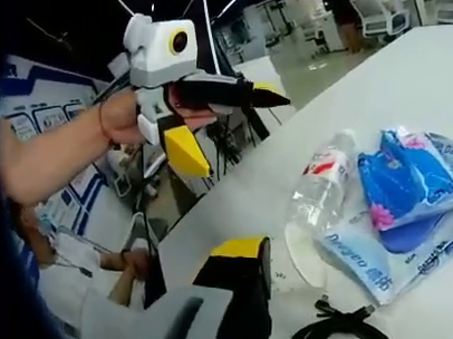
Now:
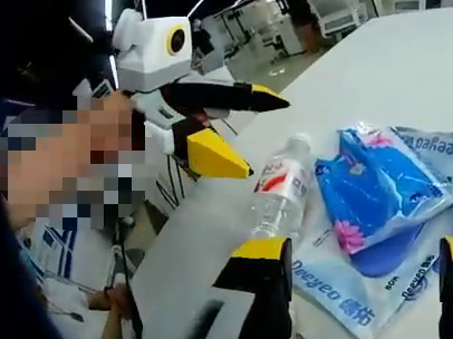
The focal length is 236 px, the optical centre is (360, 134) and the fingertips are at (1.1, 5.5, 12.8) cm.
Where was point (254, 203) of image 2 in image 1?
[302, 184]
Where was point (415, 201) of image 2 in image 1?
[438, 195]
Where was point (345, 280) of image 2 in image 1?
[372, 253]
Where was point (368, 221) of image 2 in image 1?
[399, 206]
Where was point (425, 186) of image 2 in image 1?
[448, 184]
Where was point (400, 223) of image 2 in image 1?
[424, 210]
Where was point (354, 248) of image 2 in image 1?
[384, 226]
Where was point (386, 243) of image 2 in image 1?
[410, 226]
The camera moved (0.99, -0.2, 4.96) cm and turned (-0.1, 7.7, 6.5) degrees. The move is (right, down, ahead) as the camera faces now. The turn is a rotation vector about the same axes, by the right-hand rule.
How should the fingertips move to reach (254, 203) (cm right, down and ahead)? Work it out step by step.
Match in image 1: (302, 184)
Lens distortion: too large to triangulate
Estimated depth ≈ 21.3 cm
Right of the camera ≈ -10.6 cm
Down from the camera ≈ 7.0 cm
Offset = (right, down, depth) - fingertips = (-10.6, 7.0, 21.3) - (1.1, 5.5, 12.8) = (-11.7, 1.5, 8.5) cm
Would the fingertips close on that exact spot? no
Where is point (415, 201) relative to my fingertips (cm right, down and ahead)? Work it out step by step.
Match in image 1: (438, 195)
Lens distortion: small
Corrected for the turn = (438, 195) rotated by (0.1, -7.7, -6.5) degrees = (410, 185)
Parallax in y = 185 - 201 = -16 px
Pixels from centre = 185 - 134 = 51 px
Depth = (focal length × move down - pixels from centre × move ahead) / parallax = (236 × (-0.2) - 51 × 4.96) / (-16) = (-47.2 - 252.96) / (-16) = -300.16 / (-16) = 18.8 cm
Right of the camera ≈ 4.6 cm
Down from the camera ≈ 5.6 cm
Offset = (right, down, depth) - fingertips = (4.6, 5.6, 18.8) - (1.1, 5.5, 12.8) = (3.5, 0.1, 6.0) cm
Would the fingertips close on that exact spot? no
